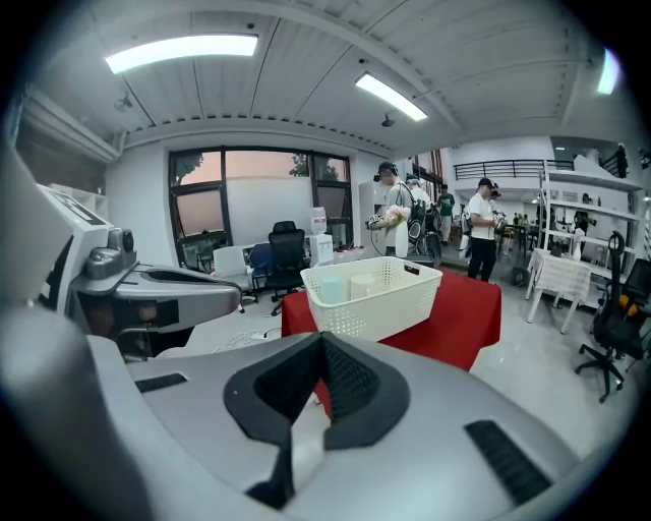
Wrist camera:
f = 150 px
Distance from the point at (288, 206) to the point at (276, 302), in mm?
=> about 1791 millimeters
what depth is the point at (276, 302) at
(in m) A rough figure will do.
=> about 2.13 meters
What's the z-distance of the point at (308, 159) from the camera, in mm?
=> about 2832 millimeters
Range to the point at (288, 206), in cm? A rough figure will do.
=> about 282 centimeters
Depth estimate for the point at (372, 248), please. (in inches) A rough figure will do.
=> about 122 inches
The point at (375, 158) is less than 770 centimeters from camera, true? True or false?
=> true
